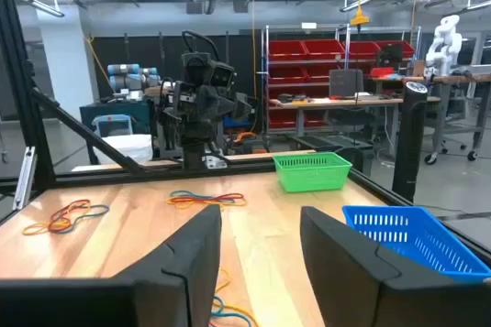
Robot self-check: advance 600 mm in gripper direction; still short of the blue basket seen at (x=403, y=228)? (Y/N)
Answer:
N.
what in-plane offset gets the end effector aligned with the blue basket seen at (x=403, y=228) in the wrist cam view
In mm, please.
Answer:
Right by 231 mm, down by 176 mm.
